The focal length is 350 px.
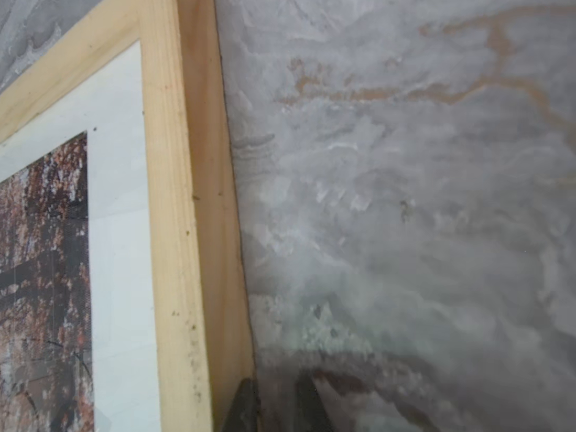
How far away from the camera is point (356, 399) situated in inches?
3.69

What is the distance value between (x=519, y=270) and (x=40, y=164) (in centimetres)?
20.0

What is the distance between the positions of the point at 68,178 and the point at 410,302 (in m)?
0.151

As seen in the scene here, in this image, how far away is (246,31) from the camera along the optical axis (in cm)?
12.1

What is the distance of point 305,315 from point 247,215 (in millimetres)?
35

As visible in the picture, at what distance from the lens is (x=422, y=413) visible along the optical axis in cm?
8.6

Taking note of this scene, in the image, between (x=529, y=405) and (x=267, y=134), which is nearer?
(x=529, y=405)

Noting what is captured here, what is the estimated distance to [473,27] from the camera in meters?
0.085

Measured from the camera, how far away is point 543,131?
0.077 m

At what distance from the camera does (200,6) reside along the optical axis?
0.126m

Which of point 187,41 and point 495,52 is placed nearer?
point 495,52

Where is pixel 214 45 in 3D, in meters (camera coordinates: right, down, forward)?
(-0.027, -0.059, 0.125)

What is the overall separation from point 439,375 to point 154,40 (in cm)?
13.3

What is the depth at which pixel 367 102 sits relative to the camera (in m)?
0.097

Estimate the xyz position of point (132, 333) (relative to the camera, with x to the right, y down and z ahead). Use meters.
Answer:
(-0.057, 0.040, 0.129)

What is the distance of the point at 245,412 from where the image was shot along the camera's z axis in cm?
8.1

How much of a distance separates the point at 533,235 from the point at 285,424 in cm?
7.9

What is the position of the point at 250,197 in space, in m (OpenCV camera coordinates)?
(-0.013, -0.006, 0.115)

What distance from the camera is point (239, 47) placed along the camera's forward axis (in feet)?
0.401

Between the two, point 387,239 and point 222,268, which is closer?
point 387,239

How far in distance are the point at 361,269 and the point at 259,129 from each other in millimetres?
54
